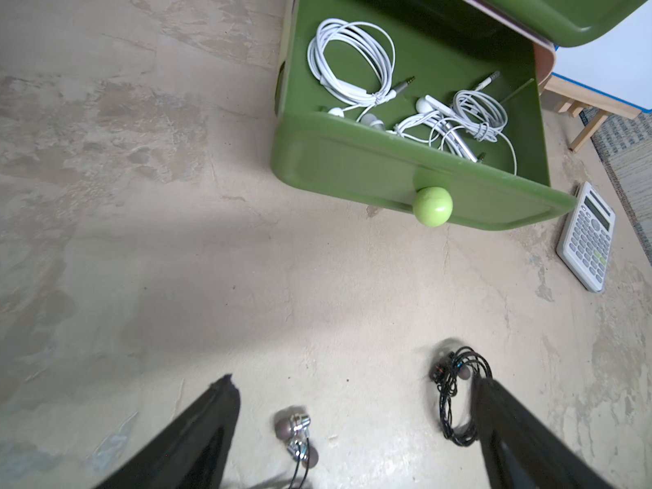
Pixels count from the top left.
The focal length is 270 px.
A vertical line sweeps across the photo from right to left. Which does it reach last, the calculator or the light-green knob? the light-green knob
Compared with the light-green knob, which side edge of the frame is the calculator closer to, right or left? right
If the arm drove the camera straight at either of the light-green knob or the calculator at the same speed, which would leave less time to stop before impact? the light-green knob
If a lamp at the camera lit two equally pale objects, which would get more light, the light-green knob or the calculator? the light-green knob
